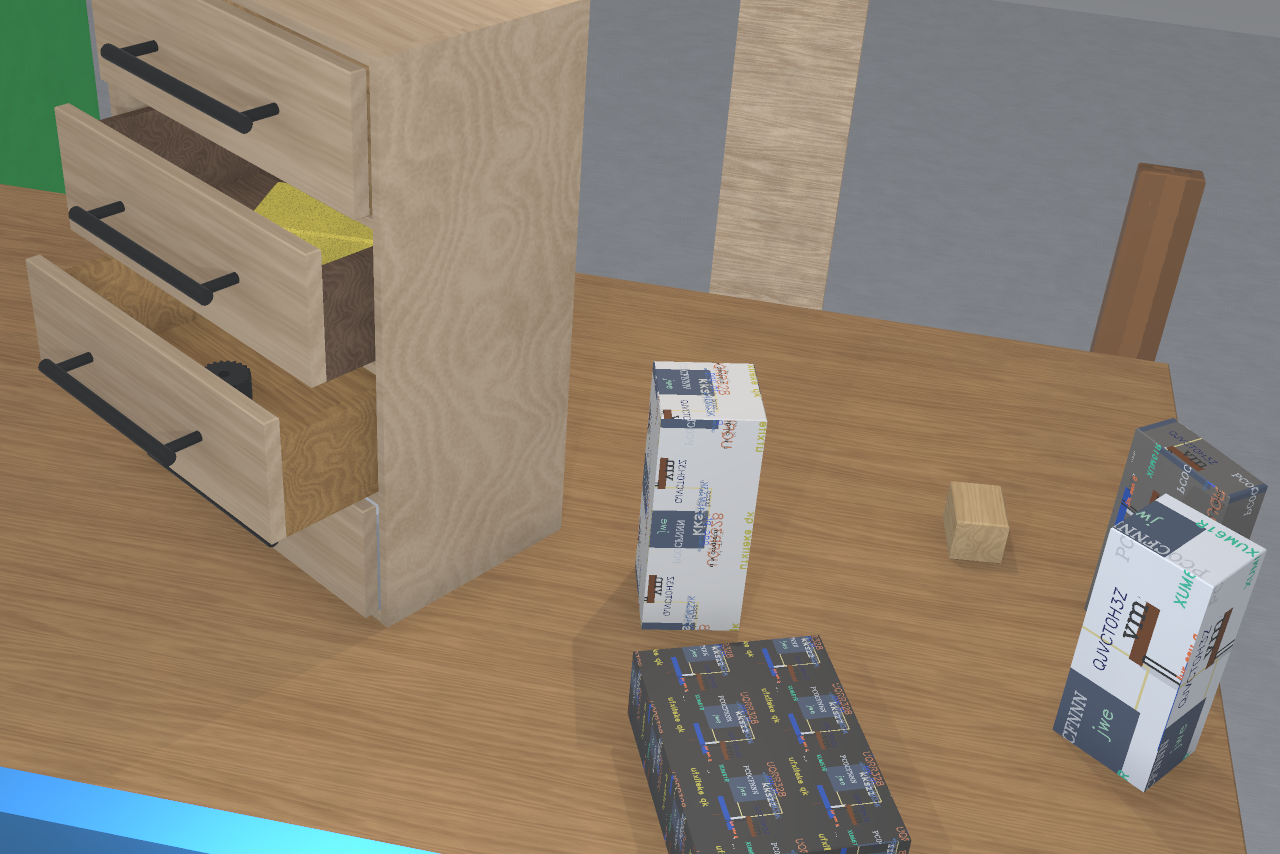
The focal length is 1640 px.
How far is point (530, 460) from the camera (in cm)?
125.5
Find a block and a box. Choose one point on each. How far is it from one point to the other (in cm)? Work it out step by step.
Block: at (975, 522), depth ≈ 130.9 cm
Box: at (698, 494), depth ≈ 116.3 cm
Offset in the image plane ≈ 22.8 cm
Depth offset = 130.9 - 116.3 = 14.6 cm
Straight-line distance = sqrt(offset in the image plane^2 + depth offset^2) = sqrt(22.8^2 + 14.6^2) = 27.1 cm
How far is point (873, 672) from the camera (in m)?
1.210
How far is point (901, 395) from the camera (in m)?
1.534
